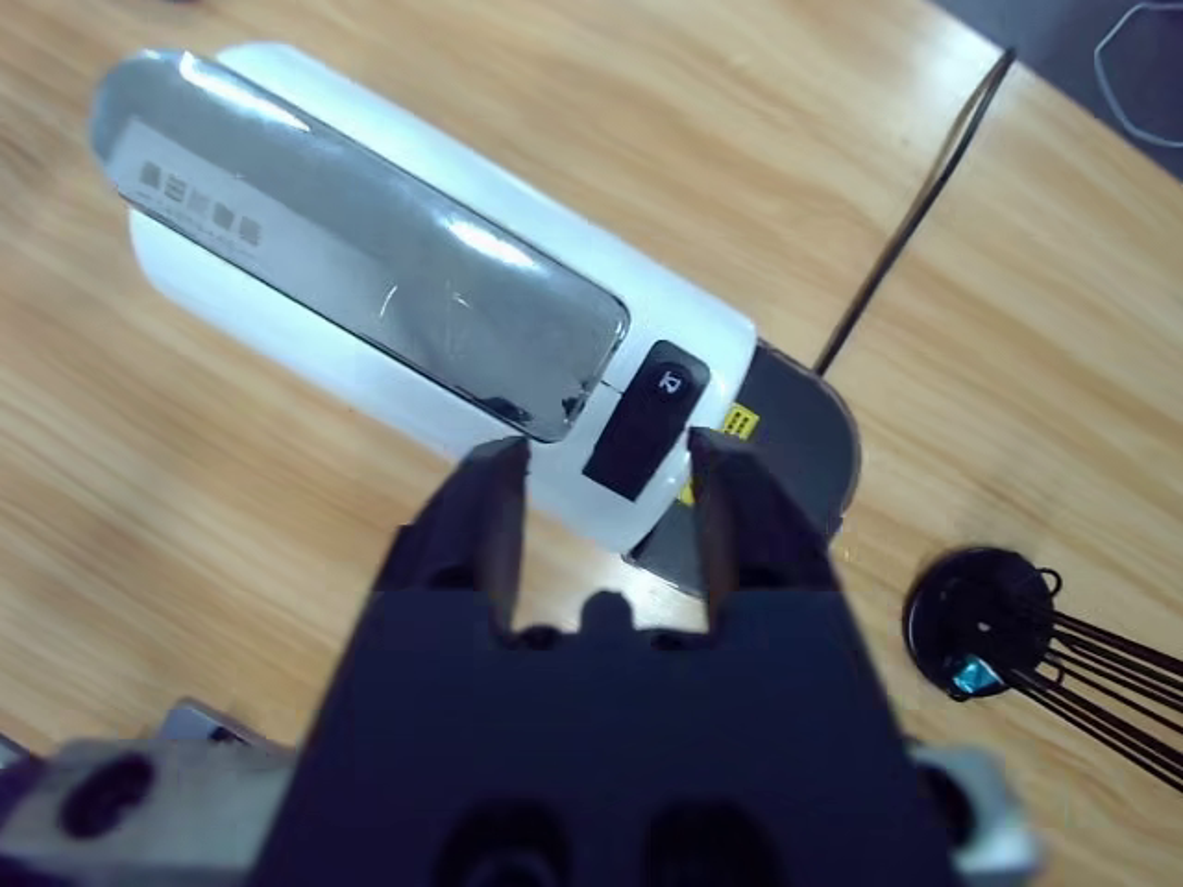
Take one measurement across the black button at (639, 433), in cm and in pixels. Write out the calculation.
Actual size ≈ 4.7 cm
Edges: (608, 487), (687, 355)
Size in pixels = √((687 - 608)² + (487 - 355)²) = 154 px
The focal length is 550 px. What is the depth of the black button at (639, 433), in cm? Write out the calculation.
Distance = focal length × actual size / size in pixels = 550 × 4.7 / 154 = 16.8 cm
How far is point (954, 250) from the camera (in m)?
0.38
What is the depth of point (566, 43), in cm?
36.6
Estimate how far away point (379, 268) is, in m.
0.16
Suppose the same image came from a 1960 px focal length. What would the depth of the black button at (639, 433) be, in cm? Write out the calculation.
Distance = focal length × actual size / size in pixels = 1960 × 4.7 / 154 = 59.8 cm
